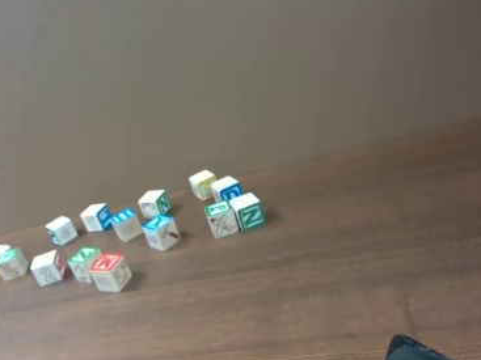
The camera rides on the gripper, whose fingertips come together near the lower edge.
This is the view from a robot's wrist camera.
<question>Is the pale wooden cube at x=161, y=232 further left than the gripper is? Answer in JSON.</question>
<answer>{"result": true}</answer>
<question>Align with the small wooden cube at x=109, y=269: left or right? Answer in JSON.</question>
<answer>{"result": "left"}</answer>
